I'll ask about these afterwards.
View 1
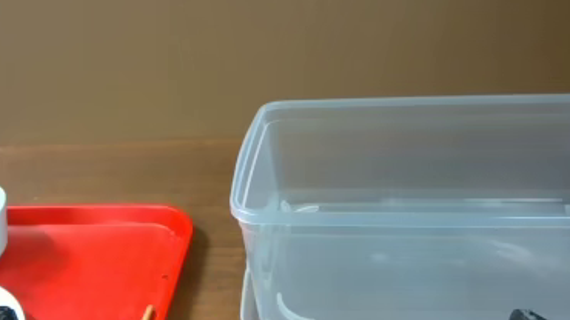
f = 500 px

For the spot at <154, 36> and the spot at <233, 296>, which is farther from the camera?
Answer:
The spot at <154, 36>.
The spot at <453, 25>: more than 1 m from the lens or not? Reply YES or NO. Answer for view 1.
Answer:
NO.
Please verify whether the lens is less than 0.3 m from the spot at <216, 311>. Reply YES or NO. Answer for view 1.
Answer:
NO.
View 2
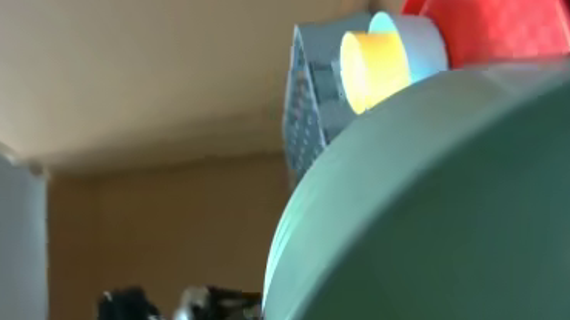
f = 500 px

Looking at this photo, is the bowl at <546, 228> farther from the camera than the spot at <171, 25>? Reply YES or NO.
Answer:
NO.
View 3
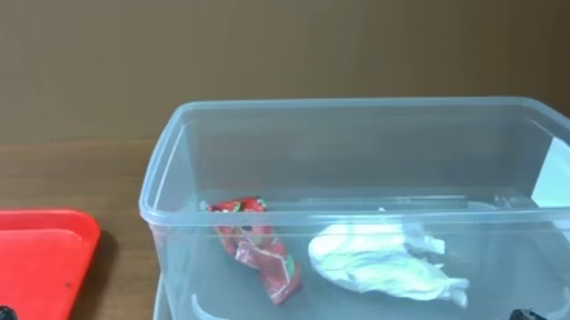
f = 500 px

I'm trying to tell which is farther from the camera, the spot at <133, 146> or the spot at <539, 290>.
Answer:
The spot at <133, 146>.
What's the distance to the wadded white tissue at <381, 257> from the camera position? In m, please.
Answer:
About 0.308 m.
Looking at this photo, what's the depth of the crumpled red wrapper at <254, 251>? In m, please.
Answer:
About 0.298 m.
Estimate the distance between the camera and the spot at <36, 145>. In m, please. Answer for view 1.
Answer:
About 0.650 m.
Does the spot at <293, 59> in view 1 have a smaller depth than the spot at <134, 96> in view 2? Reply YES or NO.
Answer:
YES.
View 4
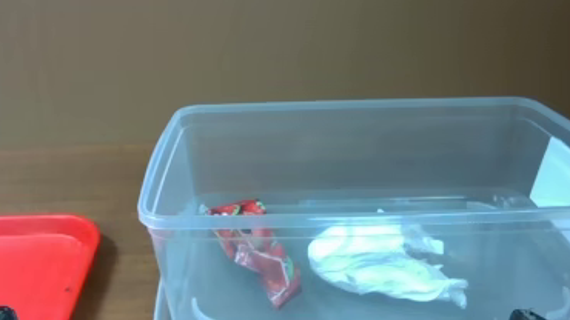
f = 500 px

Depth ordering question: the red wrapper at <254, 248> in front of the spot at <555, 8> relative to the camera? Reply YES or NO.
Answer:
YES.
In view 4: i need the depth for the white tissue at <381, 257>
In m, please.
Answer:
About 0.308 m.
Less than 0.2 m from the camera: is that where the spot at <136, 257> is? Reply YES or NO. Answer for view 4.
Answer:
NO.
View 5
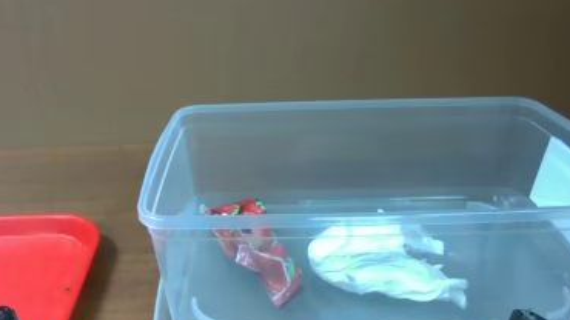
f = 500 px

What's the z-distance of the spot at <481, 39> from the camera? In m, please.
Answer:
About 0.601 m.
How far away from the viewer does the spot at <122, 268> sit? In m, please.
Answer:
About 0.407 m.
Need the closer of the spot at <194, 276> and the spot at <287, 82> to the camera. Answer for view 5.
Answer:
The spot at <194, 276>.
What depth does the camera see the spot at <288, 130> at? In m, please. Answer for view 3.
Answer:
About 0.448 m.
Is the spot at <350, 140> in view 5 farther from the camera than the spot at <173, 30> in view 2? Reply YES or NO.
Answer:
NO.
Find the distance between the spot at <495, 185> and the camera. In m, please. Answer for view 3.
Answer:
About 0.481 m.
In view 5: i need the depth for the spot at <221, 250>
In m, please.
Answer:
About 0.298 m.
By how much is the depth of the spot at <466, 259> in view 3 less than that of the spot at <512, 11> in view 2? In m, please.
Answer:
0.052 m.
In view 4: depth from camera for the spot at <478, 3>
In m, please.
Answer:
About 0.581 m.
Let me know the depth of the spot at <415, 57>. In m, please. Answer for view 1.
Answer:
About 0.579 m.
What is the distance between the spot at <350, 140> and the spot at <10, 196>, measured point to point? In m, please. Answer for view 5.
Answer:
About 0.355 m.
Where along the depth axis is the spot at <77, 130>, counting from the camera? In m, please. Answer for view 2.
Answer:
About 1.051 m.
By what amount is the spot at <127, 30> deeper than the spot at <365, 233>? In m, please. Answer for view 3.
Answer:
About 0.265 m.
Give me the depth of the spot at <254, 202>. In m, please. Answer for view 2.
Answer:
About 1.174 m.
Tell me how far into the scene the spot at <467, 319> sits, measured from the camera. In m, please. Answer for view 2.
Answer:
About 0.133 m.
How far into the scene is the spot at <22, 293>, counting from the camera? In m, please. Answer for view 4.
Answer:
About 0.376 m.
